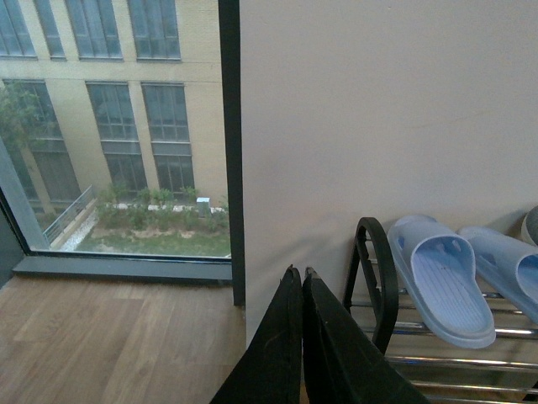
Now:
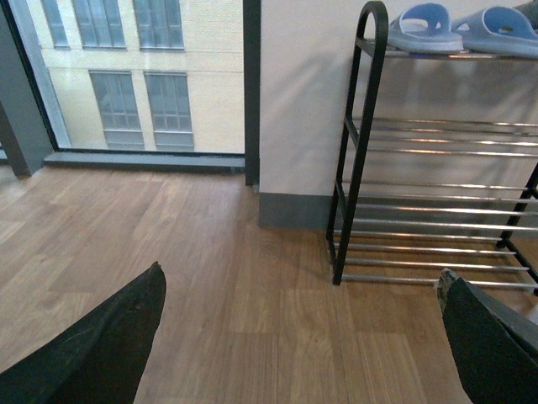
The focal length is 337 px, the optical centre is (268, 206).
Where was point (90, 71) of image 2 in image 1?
[86, 81]
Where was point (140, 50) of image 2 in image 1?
[137, 60]
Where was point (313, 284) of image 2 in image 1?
hidden
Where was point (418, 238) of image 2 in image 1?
hidden
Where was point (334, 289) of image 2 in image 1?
hidden
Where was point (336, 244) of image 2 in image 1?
hidden
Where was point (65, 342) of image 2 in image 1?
on the gripper
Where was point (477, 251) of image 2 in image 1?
hidden
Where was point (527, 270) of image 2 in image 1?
hidden
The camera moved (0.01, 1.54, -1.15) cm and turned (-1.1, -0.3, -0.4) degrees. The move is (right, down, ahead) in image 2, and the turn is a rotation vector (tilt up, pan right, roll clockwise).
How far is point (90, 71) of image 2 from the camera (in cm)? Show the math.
Same point in image 1: (86, 81)
Lens distortion: small
With the camera's turn undone = (86, 81) rotated by (1.1, 0.3, 0.4) degrees = (88, 73)
Parallax in x = 88 - 90 = -2 px, too small to triangulate
Depth by eye ~ 134.9 cm
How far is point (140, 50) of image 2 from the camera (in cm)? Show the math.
Same point in image 1: (137, 60)
Lens distortion: small
With the camera's turn undone = (137, 60) rotated by (1.1, 0.3, 0.4) degrees = (139, 52)
Parallax in y = 52 - 50 = 2 px, too small to triangulate
Depth by eye ~ 129.9 cm
